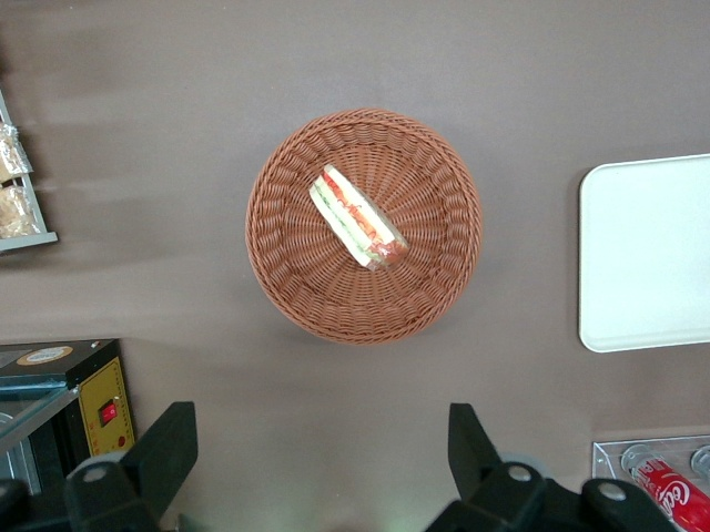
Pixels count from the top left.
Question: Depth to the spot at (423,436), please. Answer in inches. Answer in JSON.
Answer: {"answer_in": 25.6}

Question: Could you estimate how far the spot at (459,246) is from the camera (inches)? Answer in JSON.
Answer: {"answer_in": 21.6}

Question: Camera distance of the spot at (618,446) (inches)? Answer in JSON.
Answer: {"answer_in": 25.7}

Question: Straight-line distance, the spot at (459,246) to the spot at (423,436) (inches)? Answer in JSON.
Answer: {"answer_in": 11.9}

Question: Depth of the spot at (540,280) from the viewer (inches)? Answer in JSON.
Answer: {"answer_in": 23.7}

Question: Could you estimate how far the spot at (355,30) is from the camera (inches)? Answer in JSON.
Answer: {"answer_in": 21.0}

